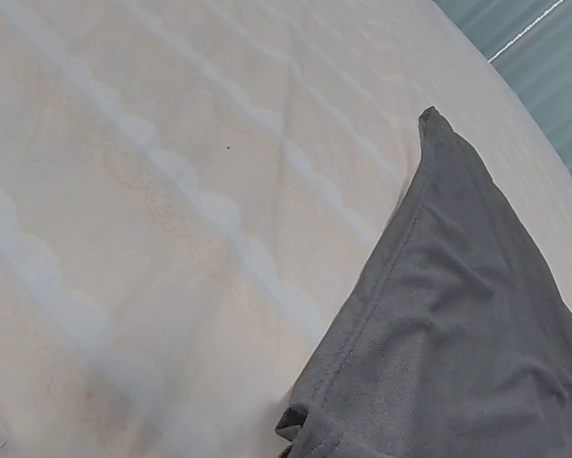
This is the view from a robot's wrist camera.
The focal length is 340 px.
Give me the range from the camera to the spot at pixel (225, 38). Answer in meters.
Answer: 0.252 meters.
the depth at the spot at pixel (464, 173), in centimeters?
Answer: 30.4 centimeters.
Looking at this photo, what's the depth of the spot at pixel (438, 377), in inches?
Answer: 6.8 inches.
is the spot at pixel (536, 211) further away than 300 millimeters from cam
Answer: Yes.
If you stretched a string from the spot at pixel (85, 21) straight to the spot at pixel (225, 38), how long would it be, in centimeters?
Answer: 10.3 centimeters.
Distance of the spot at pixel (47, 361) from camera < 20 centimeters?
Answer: Yes.
